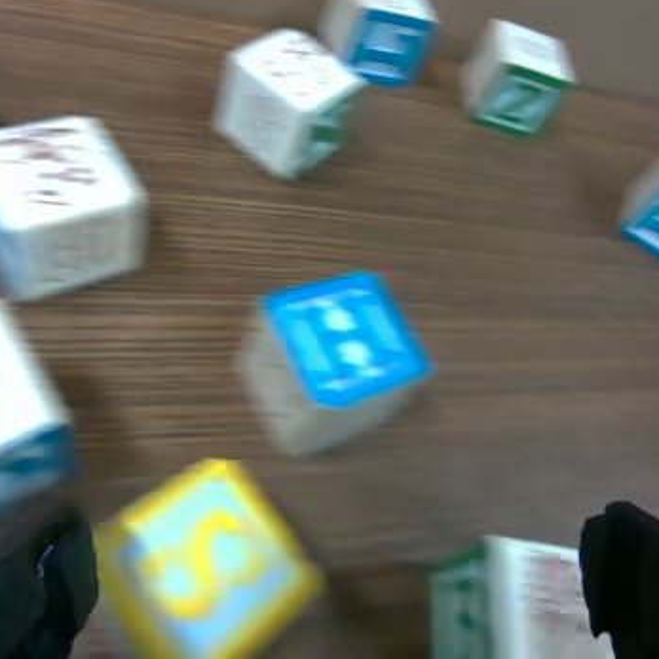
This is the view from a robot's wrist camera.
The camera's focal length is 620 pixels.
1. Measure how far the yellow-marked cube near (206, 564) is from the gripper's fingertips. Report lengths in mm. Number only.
26
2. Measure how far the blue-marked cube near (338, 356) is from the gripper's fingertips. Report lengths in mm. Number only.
49
